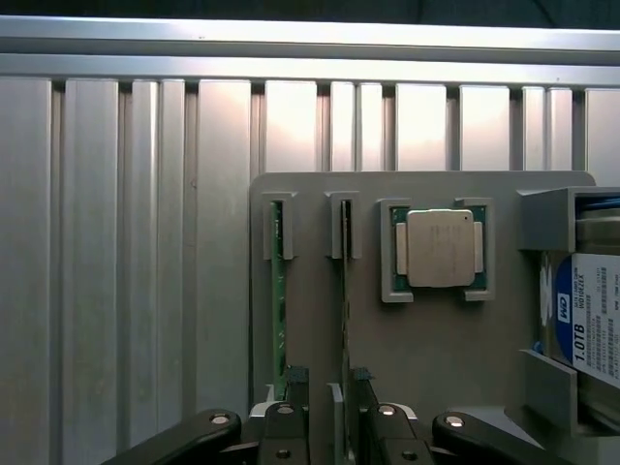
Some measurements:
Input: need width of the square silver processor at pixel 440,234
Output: 3.8 centimetres
